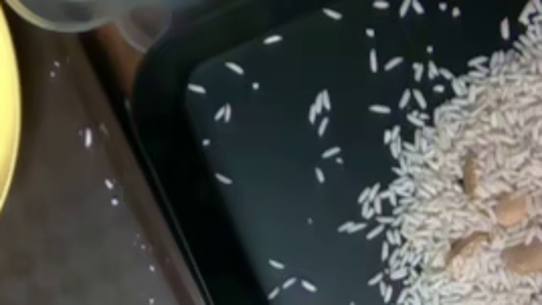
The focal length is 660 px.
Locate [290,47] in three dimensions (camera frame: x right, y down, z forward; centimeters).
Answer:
(0.6, -3.7, 24.3)

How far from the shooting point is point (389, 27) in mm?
240

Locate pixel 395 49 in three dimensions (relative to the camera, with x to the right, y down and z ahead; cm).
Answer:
(4.1, -3.5, 24.1)

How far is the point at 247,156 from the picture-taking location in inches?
9.77

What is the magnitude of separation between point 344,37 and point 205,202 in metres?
0.078

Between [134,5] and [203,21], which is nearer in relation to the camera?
[134,5]

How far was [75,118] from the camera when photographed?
0.250 meters

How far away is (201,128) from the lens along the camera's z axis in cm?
24.8

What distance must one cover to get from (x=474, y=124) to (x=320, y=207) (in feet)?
0.191

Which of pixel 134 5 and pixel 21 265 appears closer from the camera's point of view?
pixel 134 5

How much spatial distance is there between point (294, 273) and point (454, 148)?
0.234 feet

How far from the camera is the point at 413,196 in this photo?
246mm

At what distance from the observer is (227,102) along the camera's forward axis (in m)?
0.246

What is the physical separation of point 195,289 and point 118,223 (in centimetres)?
4.0

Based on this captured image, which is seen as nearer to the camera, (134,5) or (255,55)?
(134,5)

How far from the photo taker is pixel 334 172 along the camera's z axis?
0.247 meters

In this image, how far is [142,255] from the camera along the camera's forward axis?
255 mm

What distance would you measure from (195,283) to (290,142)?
0.065m

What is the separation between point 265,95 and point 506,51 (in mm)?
80

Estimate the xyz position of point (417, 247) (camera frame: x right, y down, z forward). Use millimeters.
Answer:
(51, 34, 248)

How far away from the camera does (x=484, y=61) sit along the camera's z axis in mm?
240
